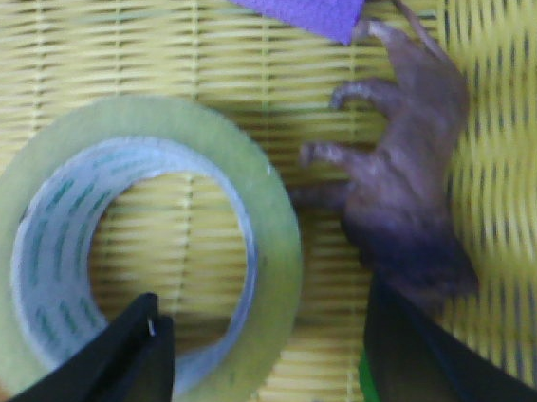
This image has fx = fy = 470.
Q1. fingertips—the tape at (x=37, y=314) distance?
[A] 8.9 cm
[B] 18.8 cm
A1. [A] 8.9 cm

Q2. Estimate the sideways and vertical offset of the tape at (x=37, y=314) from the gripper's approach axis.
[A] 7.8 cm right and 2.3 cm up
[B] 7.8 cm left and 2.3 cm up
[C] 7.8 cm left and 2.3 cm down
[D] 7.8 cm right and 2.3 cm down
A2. [C] 7.8 cm left and 2.3 cm down

